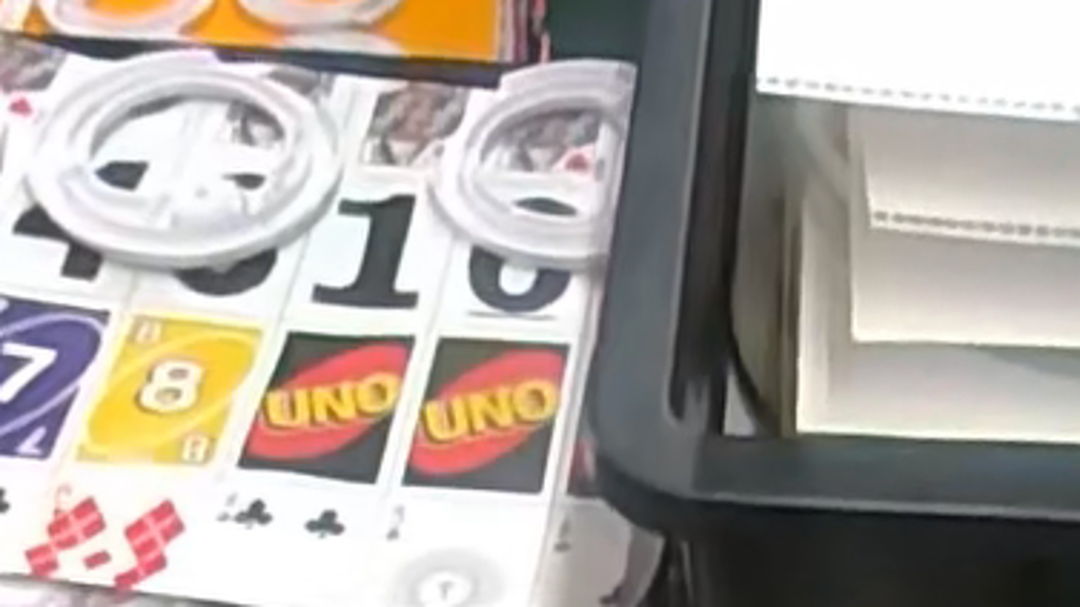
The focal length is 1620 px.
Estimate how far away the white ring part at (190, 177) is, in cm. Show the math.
Endpoints: (23, 164), (340, 164)
True size ≈ 14.7 cm
Apparent size = 340 - 23 = 317 px
Depth = focal length * true size / apparent size = 1620 * 14.7 / 317 = 75.1 cm
